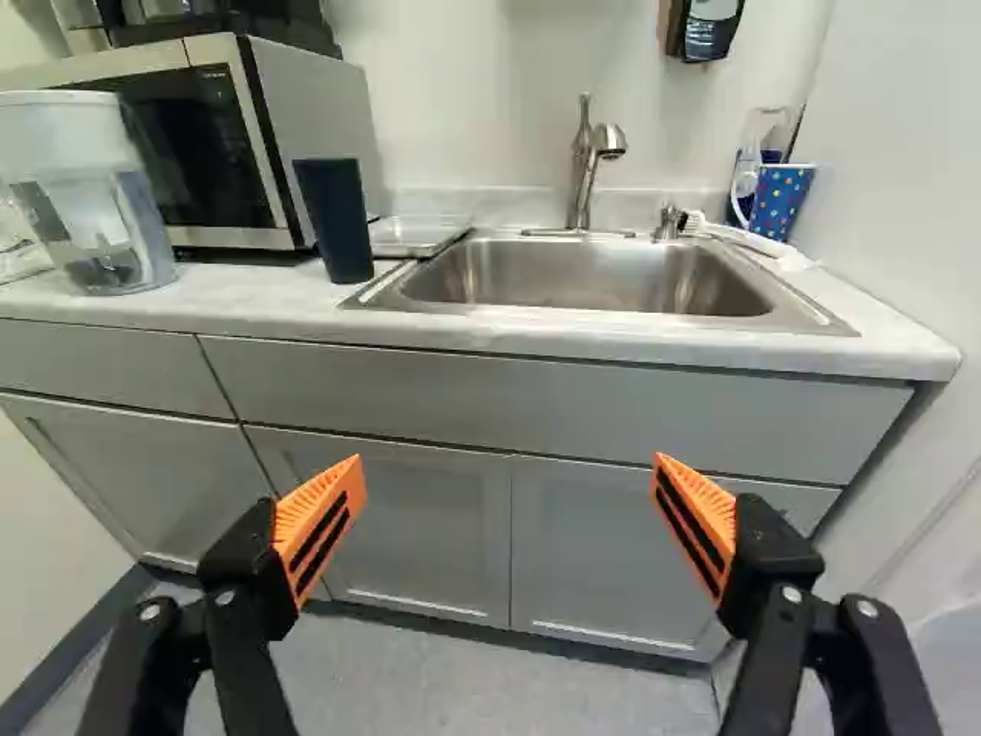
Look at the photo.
**Question:** Would you say the dark tumbler-like cup is narrower than 40 millimeters? Answer yes or no.
**Answer:** no

**Question:** Does the blue dotted mug measure wider than 140 millimeters? Answer yes or no.
**Answer:** no

**Question:** Identify the direction, left or right, in which the blue dotted mug must move to be horizontally centred in the picture.
**Answer:** left

**Question:** Does the dark tumbler-like cup have to move left or right to be centred horizontally in the picture?
**Answer:** right

